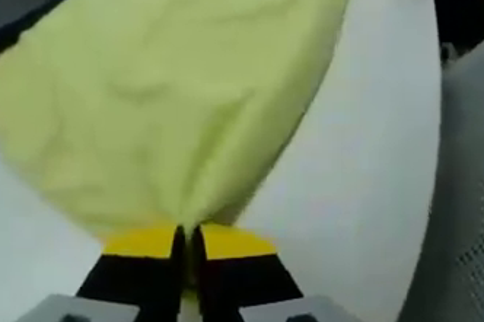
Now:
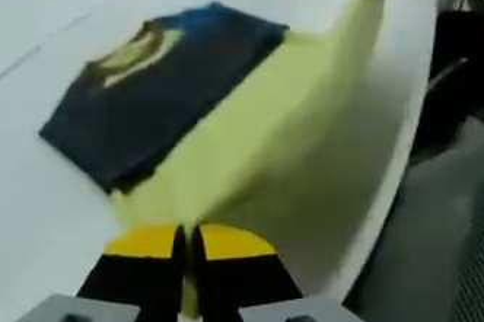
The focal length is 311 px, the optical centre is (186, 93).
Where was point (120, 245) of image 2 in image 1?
on the gripper
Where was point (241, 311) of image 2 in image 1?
on the gripper
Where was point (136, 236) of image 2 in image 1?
on the gripper
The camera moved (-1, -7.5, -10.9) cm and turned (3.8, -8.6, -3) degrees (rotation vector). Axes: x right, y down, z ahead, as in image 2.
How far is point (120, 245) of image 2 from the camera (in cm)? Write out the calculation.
In image 1: it moves with the camera, so can't triangulate
Depth by eye ~ 9.2 cm
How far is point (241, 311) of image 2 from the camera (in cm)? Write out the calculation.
In image 1: it moves with the camera, so can't triangulate
Depth by eye ~ 5.7 cm
